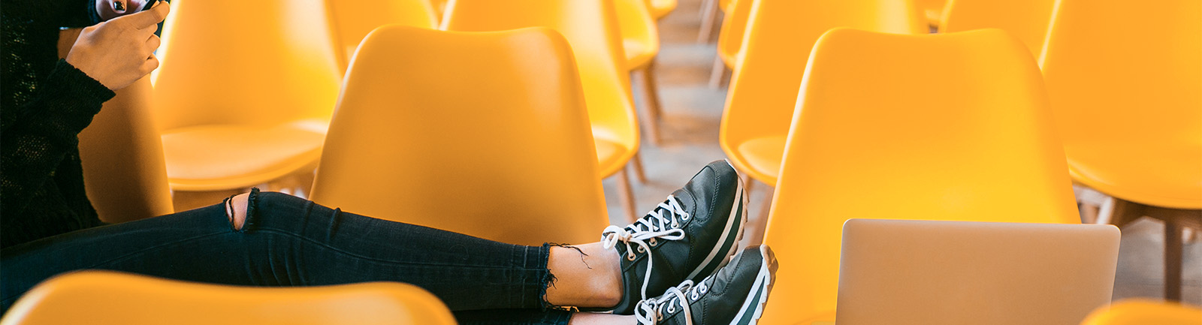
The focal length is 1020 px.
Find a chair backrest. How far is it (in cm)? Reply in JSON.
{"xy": [466, 136], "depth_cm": 154.3}
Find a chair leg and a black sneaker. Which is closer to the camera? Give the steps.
Chair leg: at (1172, 262), depth ≈ 188.1 cm
Black sneaker: at (681, 235), depth ≈ 138.1 cm
Comparison: 138.1 < 188.1
Closer: black sneaker
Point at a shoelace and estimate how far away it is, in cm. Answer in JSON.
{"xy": [648, 233], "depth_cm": 139.2}
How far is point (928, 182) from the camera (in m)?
1.457
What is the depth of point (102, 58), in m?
1.290
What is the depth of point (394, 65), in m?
1.547
